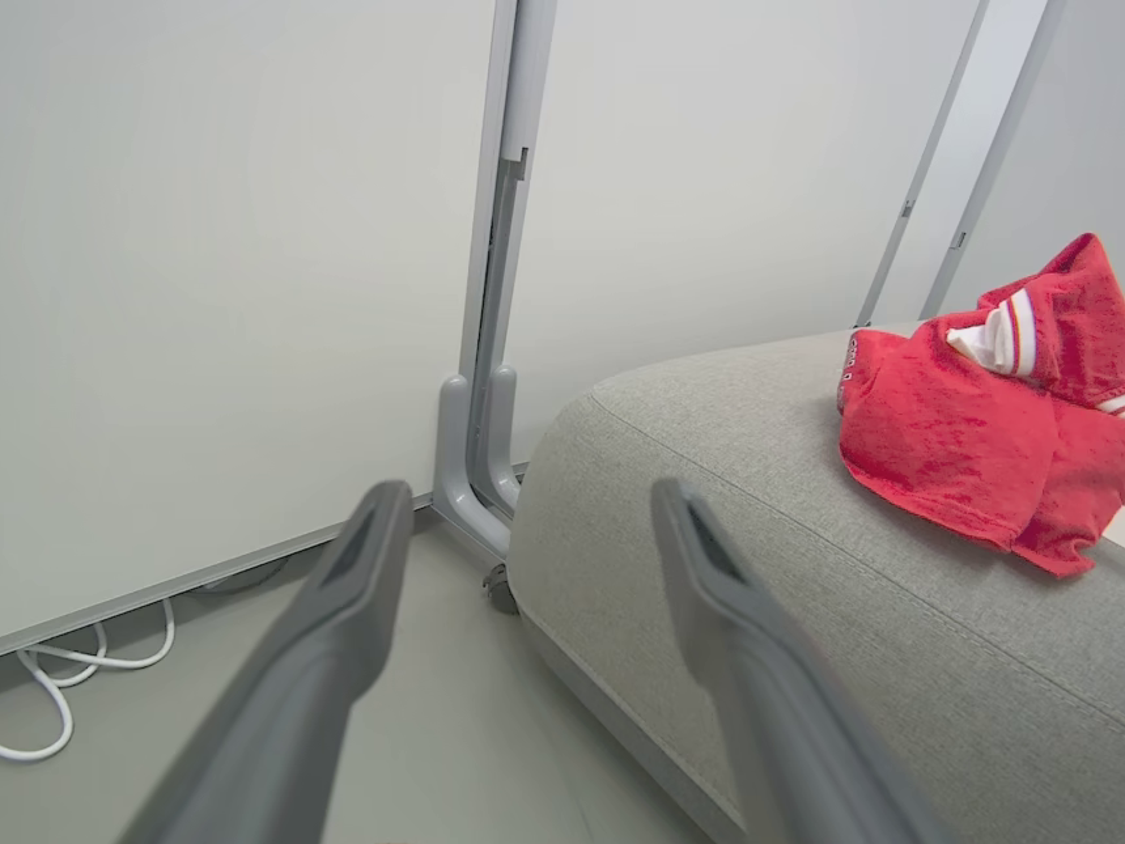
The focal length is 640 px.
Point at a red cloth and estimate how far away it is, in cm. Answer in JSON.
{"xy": [1002, 403], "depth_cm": 37.6}
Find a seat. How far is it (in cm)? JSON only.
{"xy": [1119, 711], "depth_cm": 29.4}
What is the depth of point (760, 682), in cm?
6.2
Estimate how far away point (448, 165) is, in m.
0.63
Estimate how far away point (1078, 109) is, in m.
1.07
